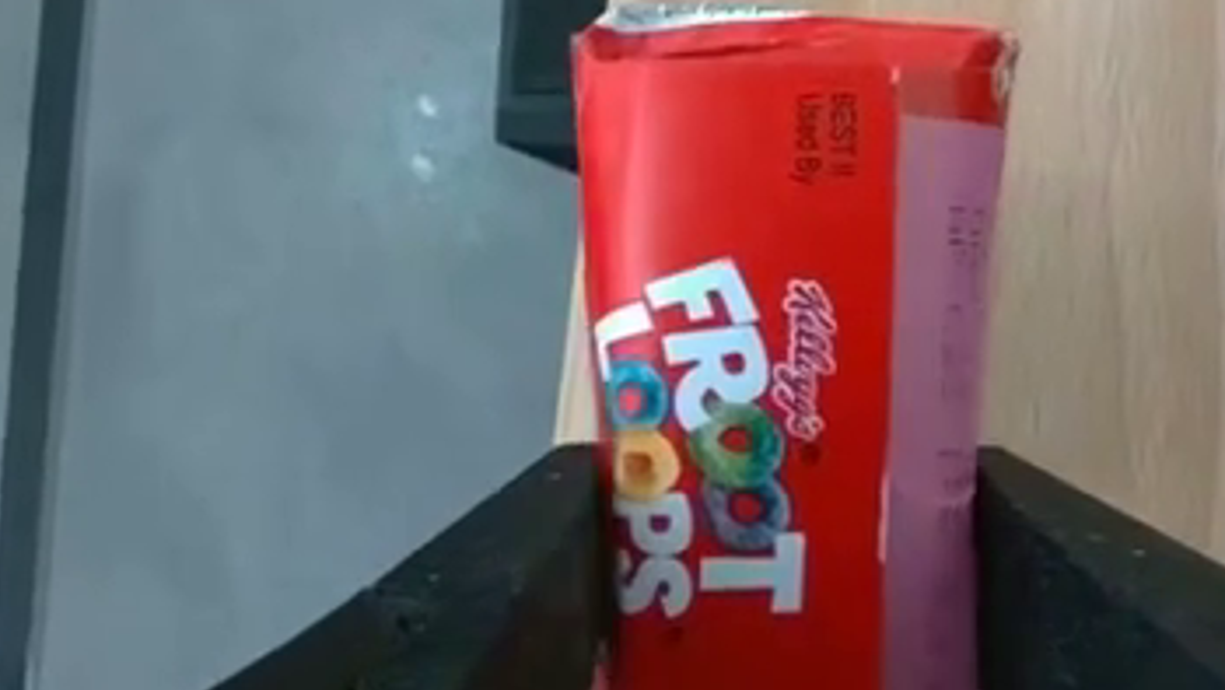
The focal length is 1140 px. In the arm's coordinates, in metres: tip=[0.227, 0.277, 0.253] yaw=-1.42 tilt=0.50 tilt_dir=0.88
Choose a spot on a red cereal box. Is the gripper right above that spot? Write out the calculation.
Red cereal box: pixel (789, 131)
Spot straight below the gripper: (783, 492)
Gap right in the image ≈ 0.005 m
Gap up in the image ≈ 0.032 m
Image right, in the arm's axes = (cos(yaw), sin(yaw)) = (cos(-1.42), sin(-1.42)) = (0.150, -0.989)
Image up, in the arm's axes = (-sin(yaw), cos(yaw)) = (0.989, 0.150)
Move = gap right * image right + gap up * image up = 0.005 * (0.150, -0.989) + 0.032 * (0.989, 0.150) = (0.032, 0.000) m
New position = tip + move = (0.227, 0.277) + (0.032, 0.000) = (0.259, 0.277) m
Length of the move = sqrt(0.032^2 + 0.000^2) = 0.032 m
Lined up (within 0.02 m)? 0.032 >= 0.02, so no
